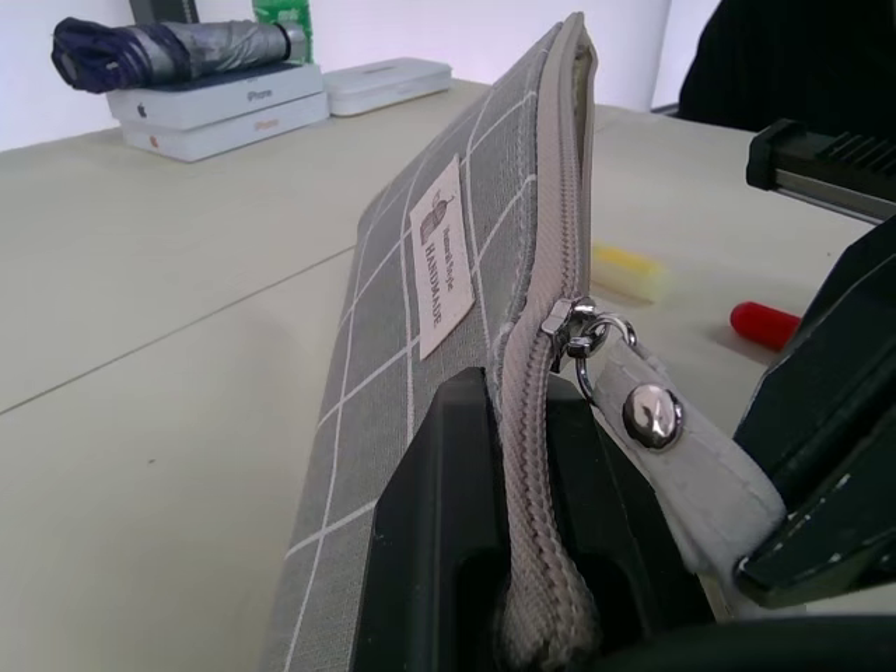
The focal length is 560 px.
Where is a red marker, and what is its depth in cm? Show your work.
Position in the image: (763, 326)
Edge pixels: (754, 344), (769, 307)
Span in the image = sqrt((769 - 754)^2 + (344 - 307)^2) = 40 px
Real span ≈ 1.8 cm
Distance = focal length * real span / span in the image = 560 * 1.8 / 40 = 25.2 cm
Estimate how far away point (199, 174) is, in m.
0.457
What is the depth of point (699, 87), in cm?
80.7
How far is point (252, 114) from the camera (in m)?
0.509
